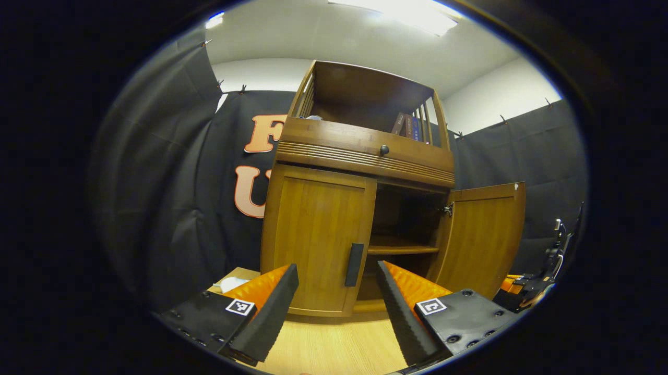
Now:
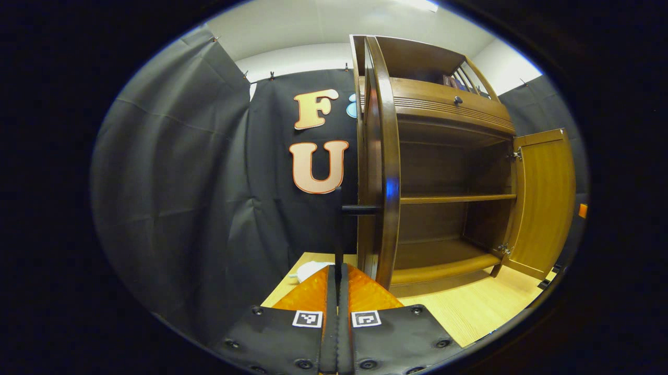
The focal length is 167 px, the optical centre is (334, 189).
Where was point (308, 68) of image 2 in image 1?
[279, 88]
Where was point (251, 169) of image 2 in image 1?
[200, 181]
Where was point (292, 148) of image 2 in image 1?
[238, 169]
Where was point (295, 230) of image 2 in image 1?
[232, 245]
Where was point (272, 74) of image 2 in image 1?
[244, 87]
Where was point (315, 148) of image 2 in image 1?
[258, 174]
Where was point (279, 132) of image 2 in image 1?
[232, 149]
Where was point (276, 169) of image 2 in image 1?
[223, 185]
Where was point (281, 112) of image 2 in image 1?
[238, 130]
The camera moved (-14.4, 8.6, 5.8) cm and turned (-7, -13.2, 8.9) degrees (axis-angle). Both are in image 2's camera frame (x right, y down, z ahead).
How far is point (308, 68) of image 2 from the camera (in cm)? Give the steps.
Match in image 1: (279, 88)
Lens distortion: too large to triangulate
Depth by eye ≈ 94.2 cm
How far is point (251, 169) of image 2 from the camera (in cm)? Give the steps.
Match in image 1: (200, 181)
Lens distortion: too large to triangulate
Depth by eye ≈ 86.5 cm
